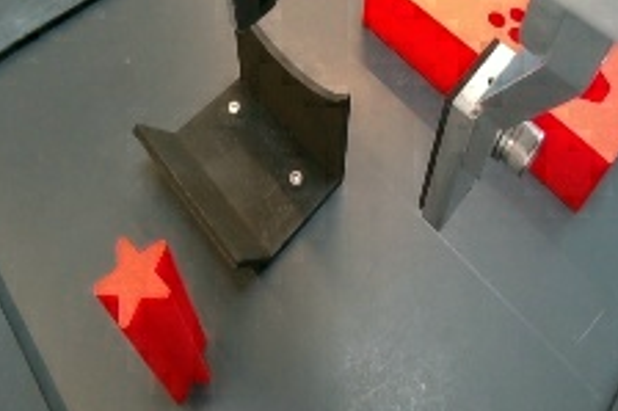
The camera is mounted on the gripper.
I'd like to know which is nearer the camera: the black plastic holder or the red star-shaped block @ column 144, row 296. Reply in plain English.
Between the black plastic holder and the red star-shaped block @ column 144, row 296, the one closer to the camera is the red star-shaped block.

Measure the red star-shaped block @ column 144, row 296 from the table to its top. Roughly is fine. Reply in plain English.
In this pose, the height of the red star-shaped block @ column 144, row 296 is 10 centimetres.

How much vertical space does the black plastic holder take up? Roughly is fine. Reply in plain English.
The black plastic holder rises 6 centimetres from the table.

